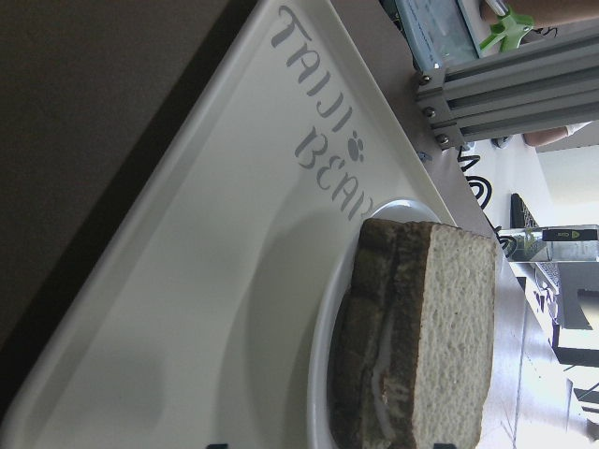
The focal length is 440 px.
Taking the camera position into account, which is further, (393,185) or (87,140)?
(393,185)

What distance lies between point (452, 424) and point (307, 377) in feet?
0.263

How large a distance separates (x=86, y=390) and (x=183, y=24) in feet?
0.476

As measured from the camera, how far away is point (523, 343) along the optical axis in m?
0.605

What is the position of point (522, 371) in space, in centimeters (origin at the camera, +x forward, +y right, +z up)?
(58.9, 30.2, -19.7)

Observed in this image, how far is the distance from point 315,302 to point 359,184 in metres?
0.087

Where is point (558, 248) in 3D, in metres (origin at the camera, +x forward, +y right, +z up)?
(0.843, 0.501, -0.041)

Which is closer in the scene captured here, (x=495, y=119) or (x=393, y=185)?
(x=393, y=185)

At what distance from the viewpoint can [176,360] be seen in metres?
0.170

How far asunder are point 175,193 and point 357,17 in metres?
0.194

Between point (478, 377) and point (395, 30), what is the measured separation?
0.839 feet

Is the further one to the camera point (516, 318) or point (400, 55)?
point (516, 318)

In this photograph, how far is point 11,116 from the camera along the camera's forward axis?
0.427 ft

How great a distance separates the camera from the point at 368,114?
0.975ft

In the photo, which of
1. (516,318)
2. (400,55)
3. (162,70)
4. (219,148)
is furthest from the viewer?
(516,318)

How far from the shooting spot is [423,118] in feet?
1.205

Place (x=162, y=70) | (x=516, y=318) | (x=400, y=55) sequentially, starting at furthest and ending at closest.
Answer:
(x=516, y=318) > (x=400, y=55) > (x=162, y=70)

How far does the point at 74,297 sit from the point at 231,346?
73 mm

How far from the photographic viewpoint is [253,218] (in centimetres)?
20.7

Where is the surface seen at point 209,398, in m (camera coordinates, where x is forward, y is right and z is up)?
(0.181, -0.038, -0.072)

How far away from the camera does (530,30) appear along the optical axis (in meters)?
0.800

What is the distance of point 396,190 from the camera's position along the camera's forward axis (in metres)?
0.325

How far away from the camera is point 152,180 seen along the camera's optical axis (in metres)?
0.162
